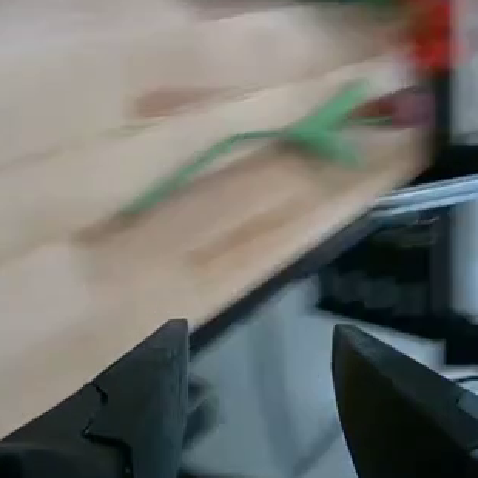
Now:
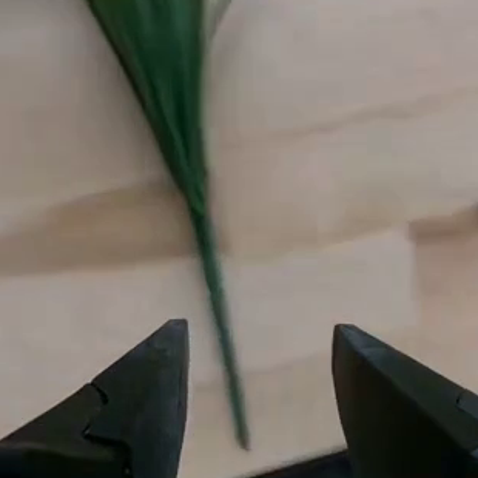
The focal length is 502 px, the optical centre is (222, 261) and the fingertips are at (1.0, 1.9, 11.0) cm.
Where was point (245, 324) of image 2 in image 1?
out of view
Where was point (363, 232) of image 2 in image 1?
[39, 244]
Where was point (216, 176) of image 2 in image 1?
out of view
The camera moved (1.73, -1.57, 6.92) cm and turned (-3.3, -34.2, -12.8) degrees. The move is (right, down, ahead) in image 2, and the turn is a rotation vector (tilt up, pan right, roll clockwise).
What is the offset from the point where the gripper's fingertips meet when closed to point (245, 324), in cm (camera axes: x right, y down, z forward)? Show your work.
In image 1: out of view, so can't triangulate
Depth ~ 19.5 cm
Right of the camera = (x - centre x) * depth / focal length = (245 - 222) * 19.5 / 502 = 0.9 cm
Down from the camera = (y - centre y) * depth / focal length = (324 - 261) * 19.5 / 502 = 2.4 cm
Offset = (right, down, depth) - fingertips = (0.9, 2.4, 19.5) - (1.0, 1.9, 11.0) = (-0.1, 0.5, 8.5) cm
Between the fingers? no
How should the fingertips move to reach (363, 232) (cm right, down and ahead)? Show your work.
In image 1: (39, 244)
Lens distortion: small
With the camera's turn undone = (39, 244) rotated by (3.3, 34.2, 12.8) degrees = (358, 210)
Shift in y = 210 - 232 = -22 px
Pixels from centre = 210 - 261 = -51 px
Depth = (focal length * move down - pixels from centre * move ahead) / shift = (502 * (-1.57) - (-51) * 6.92) / (-22) = (-788.14 - (-352.92)) / (-22) = -435.22 / (-22) = 19.8 cm
Right of the camera = (x - centre x) * depth / focal length = (363 - 222) * 19.8 / 502 = 5.6 cm
Down from the camera = (y - centre y) * depth / focal length = (232 - 261) * 19.8 / 502 = -1.1 cm
Offset = (right, down, depth) - fingertips = (5.6, -1.1, 19.8) - (1.0, 1.9, 11.0) = (4.6, -3.0, 8.8) cm
Between the fingers? no
